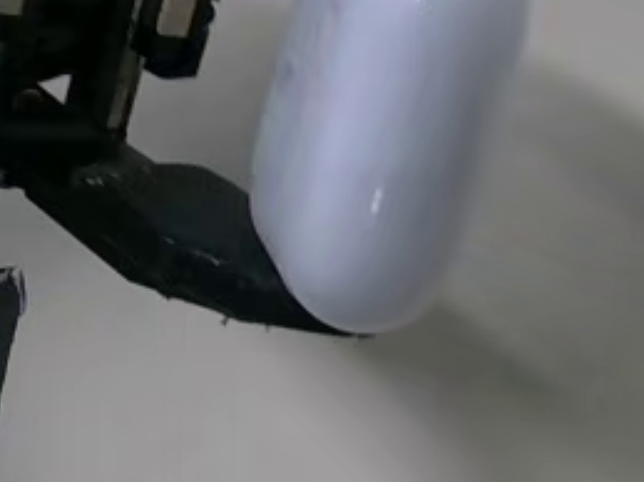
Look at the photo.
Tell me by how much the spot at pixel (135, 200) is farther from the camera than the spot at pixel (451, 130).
The spot at pixel (135, 200) sits 5.1 centimetres further back.
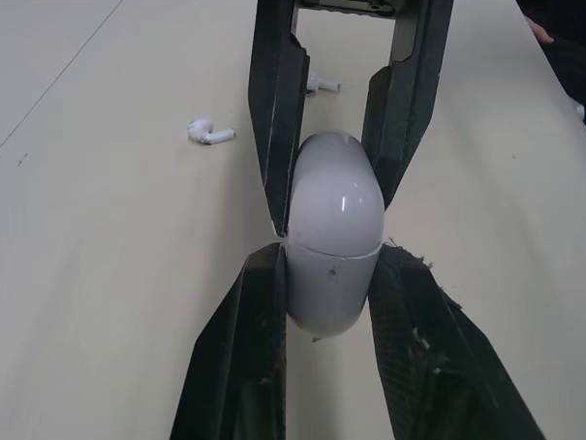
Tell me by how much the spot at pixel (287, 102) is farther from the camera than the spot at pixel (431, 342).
The spot at pixel (287, 102) sits 3.3 centimetres further back.
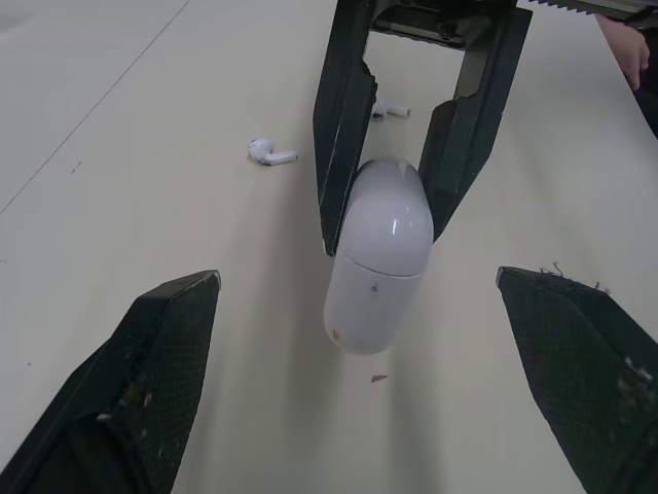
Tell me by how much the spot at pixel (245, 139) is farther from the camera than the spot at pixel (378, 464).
The spot at pixel (245, 139) sits 12.1 centimetres further back.
